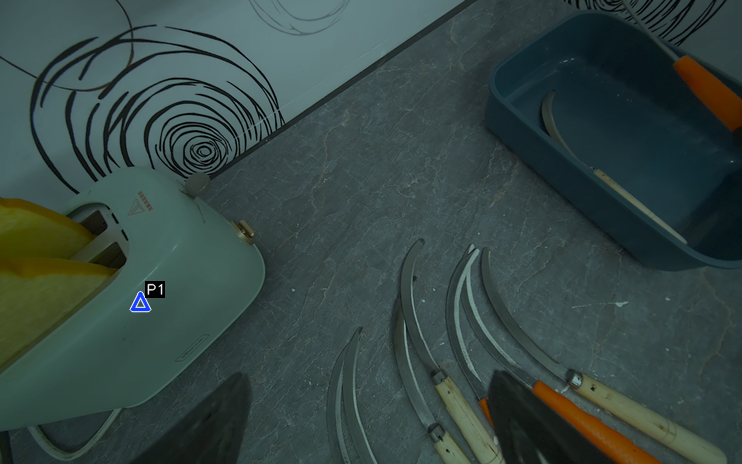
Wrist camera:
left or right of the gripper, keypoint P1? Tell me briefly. Confirmed: left.
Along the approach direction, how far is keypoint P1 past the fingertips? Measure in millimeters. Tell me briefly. 105 mm forward.
